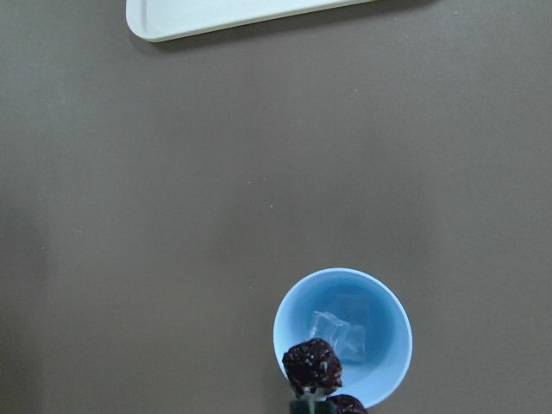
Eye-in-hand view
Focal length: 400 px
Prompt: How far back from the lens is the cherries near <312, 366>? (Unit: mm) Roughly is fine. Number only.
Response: 154

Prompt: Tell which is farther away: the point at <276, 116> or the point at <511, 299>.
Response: point at <276, 116>

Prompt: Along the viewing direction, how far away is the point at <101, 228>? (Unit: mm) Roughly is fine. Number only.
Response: 362

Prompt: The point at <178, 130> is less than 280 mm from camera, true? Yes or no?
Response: no

